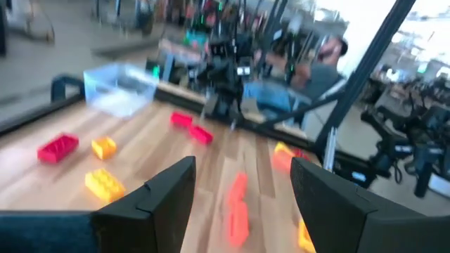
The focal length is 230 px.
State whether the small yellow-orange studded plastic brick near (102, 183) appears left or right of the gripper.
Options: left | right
left
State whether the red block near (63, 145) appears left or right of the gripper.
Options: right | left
left
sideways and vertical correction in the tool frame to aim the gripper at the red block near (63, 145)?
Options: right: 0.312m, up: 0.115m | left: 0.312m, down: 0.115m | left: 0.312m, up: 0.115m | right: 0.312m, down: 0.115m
left: 0.312m, down: 0.115m
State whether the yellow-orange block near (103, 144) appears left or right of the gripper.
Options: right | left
left
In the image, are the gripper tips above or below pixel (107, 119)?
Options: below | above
below
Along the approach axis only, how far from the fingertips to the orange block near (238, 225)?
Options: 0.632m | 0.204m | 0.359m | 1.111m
0.204m
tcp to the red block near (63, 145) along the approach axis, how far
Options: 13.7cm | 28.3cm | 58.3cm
28.3cm
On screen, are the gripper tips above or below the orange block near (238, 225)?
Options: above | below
above
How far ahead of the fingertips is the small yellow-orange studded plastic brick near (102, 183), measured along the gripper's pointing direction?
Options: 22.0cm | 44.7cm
22.0cm
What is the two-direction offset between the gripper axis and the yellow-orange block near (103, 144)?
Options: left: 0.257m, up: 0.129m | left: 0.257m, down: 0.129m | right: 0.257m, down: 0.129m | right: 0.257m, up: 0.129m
left: 0.257m, down: 0.129m
